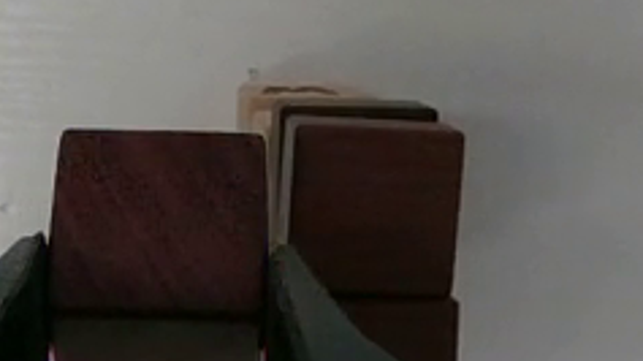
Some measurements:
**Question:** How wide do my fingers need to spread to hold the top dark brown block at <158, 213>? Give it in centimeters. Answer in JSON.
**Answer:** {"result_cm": 2.9}

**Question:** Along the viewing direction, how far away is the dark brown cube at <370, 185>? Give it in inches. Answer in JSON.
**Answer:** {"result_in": 7.3}

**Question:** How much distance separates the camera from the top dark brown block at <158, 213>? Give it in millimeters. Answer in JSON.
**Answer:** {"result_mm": 148}

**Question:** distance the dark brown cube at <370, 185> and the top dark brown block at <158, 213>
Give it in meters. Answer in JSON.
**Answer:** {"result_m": 0.051}

